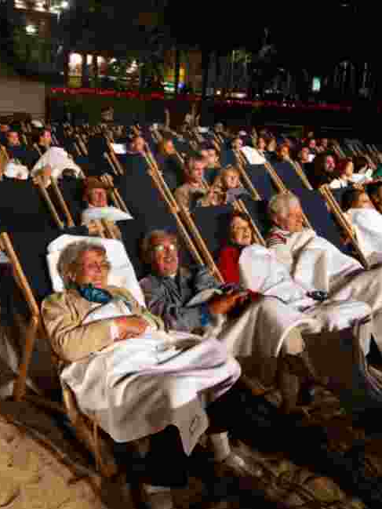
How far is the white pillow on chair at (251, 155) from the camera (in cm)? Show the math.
Edges: (246, 145), (260, 165)
True size: about 33.8 cm
Apparent size = sqrt((260 - 246)^2 + (165 - 145)^2) = 24 px
Focal length: about 550 px
Depth = focal length * true size / apparent size = 550 * 33.8 / 24 = 774.6 cm
